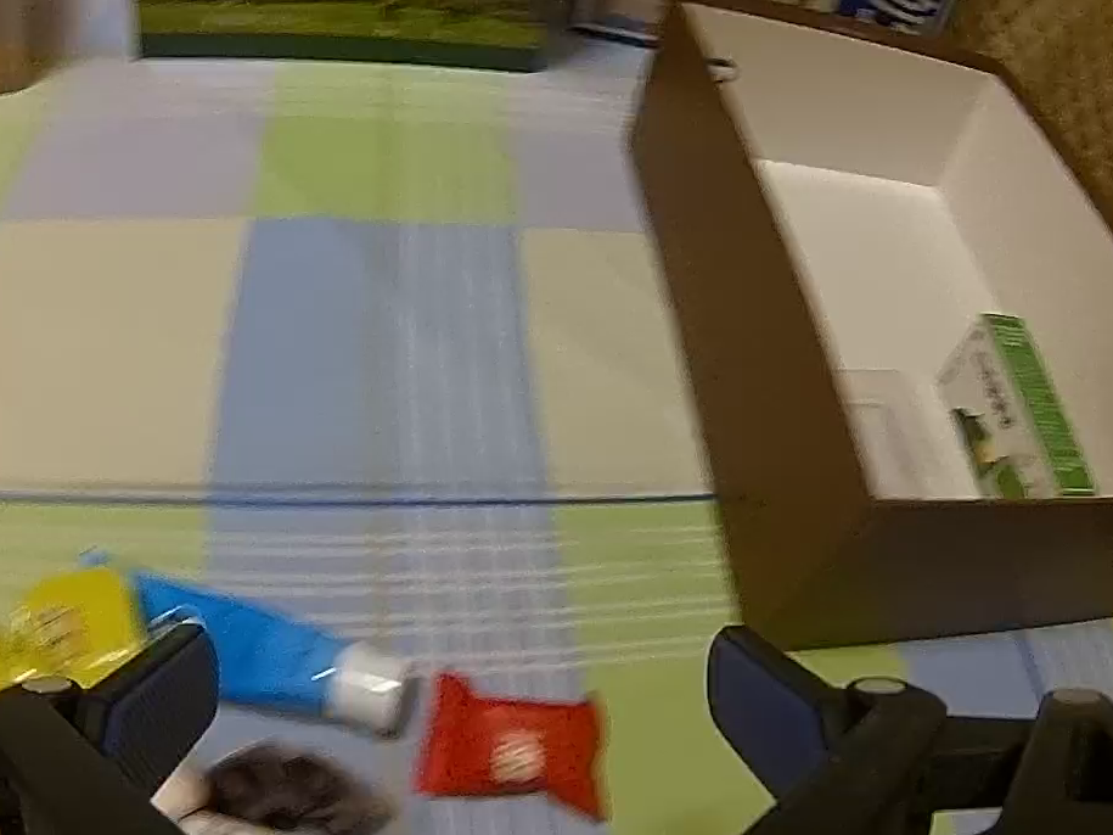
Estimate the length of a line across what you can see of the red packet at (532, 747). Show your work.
Real span ≈ 6.2 cm
Edges: (426, 733), (600, 756)
Span in the image = √((600 - 426)² + (756 - 733)²) = 176 px
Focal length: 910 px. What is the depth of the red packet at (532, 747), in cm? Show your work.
Distance = focal length · real span / span in the image = 910 · 6.2 / 176 = 32.1 cm
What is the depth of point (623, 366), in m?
0.442
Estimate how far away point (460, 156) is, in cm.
52.4
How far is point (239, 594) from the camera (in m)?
0.343
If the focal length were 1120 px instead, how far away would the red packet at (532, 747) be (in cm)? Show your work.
Distance = focal length · real span / span in the image = 1120 · 6.2 / 176 = 39.5 cm
